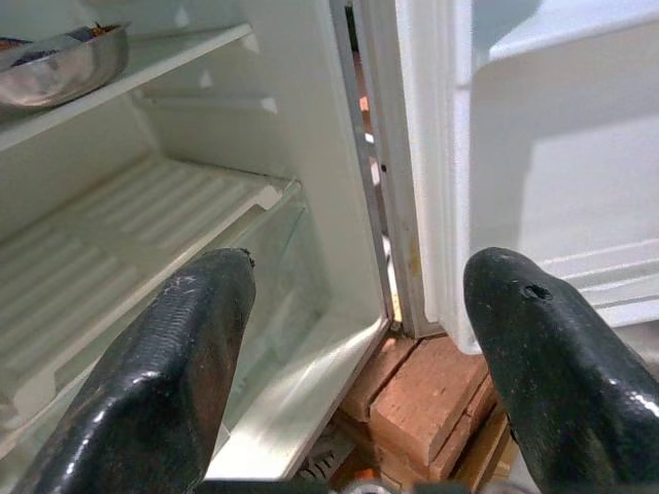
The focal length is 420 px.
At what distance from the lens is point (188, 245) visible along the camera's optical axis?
1.364ft

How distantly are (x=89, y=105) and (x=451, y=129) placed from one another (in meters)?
0.279

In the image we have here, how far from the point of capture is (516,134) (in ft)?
1.304

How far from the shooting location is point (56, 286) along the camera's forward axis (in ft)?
1.325

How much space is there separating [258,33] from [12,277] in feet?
1.170

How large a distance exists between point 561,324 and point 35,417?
0.389m

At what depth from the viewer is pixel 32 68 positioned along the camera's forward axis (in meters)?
0.264

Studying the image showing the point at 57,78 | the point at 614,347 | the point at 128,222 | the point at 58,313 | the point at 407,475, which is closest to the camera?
the point at 614,347

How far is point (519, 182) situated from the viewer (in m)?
0.433

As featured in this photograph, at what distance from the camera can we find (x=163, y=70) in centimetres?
36.4

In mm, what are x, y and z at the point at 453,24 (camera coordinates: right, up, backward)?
(73, 138, -256)

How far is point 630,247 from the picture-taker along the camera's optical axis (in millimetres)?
486

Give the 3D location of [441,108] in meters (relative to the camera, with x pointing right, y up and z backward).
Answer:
(0.080, 0.103, -0.312)

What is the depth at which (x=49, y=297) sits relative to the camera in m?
0.392

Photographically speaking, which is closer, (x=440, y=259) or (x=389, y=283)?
(x=440, y=259)

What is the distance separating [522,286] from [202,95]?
1.628 feet

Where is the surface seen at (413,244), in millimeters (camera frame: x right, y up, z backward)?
(92, 1, -489)

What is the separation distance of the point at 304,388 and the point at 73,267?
1.017ft

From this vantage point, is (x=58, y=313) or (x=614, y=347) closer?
(x=614, y=347)

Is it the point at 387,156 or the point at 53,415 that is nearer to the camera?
the point at 53,415

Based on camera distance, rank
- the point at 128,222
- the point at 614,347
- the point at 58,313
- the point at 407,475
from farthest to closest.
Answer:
the point at 407,475, the point at 128,222, the point at 58,313, the point at 614,347

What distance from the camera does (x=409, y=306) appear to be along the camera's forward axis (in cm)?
57.8
